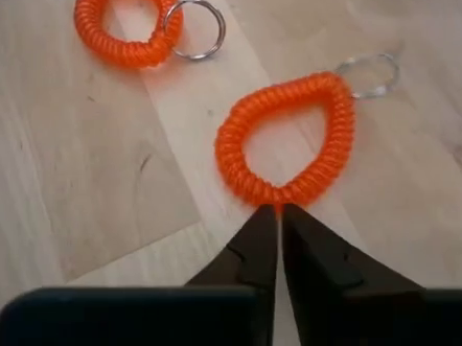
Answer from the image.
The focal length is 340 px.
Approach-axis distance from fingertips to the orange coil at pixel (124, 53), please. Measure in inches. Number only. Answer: 1.5
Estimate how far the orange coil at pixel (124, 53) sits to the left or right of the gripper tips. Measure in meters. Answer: left: 0.056
